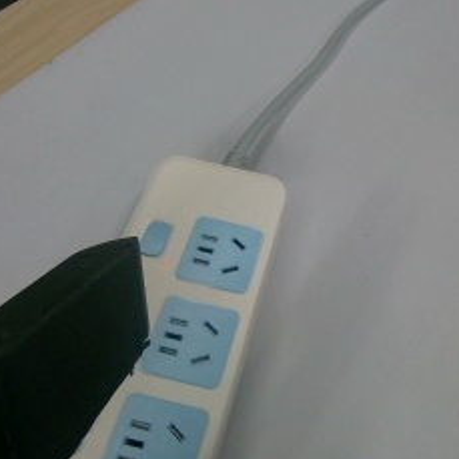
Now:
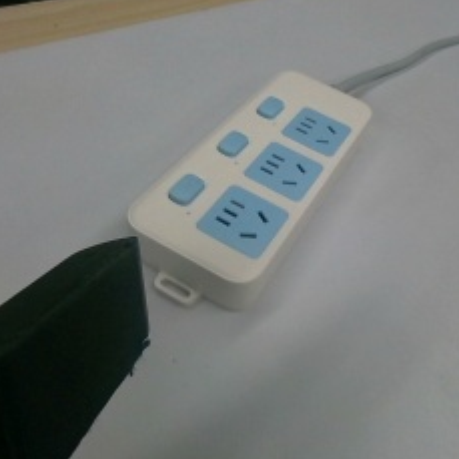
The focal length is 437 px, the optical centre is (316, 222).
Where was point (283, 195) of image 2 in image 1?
[196, 384]
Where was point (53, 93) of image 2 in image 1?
out of view
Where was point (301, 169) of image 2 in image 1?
[212, 329]
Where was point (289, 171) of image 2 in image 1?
[197, 339]
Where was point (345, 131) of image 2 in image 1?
[257, 239]
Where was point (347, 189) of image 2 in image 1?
[281, 295]
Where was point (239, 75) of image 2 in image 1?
[114, 160]
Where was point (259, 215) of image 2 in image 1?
[171, 431]
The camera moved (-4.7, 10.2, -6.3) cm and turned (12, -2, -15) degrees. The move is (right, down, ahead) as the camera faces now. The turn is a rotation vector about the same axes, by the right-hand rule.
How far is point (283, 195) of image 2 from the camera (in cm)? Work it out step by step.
Match in image 1: (196, 384)
Lens distortion: small
With the camera's turn undone = (196, 384) rotated by (-12, 2, 15) degrees = (148, 455)
Disparity in y = 455 - 195 = 260 px
Pixels from centre = 455 - 222 = 233 px
Depth = (focal length * move down - pixels from centre * move ahead) / disparity = (437 * 10.2 - 233 * (-6.3)) / 260 = (4457.4 - (-1467.9)) / 260 = 5925.3 / 260 = 22.8 cm
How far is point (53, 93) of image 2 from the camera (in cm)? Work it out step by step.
Match in image 1: out of view, so can't triangulate
Depth by eye ~ 28.0 cm
